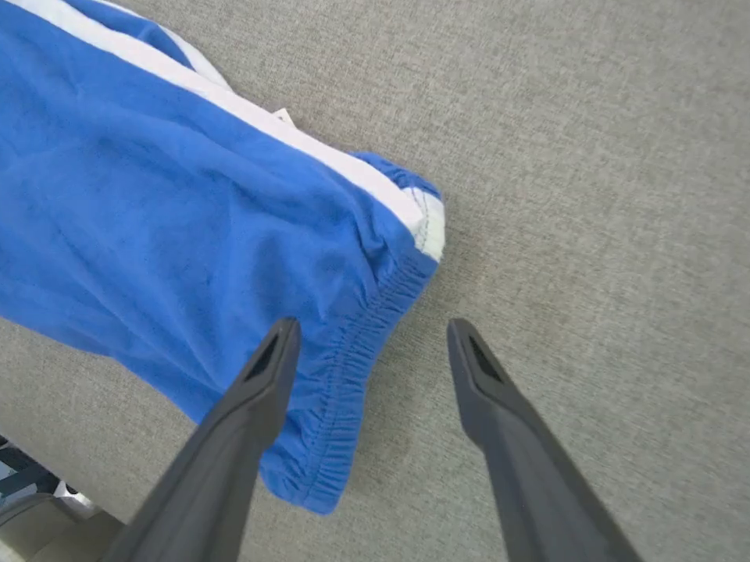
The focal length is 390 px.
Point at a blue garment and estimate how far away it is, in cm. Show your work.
Position in the image: (107, 200)
Opposite edges: (69, 344), (212, 83)
Apparent span = sqrt((212 - 69)^2 + (344 - 83)^2) = 298 px
True span: about 13.7 cm
Distance from the camera = focal length * true span / apparent span = 390 * 13.7 / 298 = 17.9 cm
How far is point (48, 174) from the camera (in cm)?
17.7
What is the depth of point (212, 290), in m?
0.154
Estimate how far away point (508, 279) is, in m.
0.160
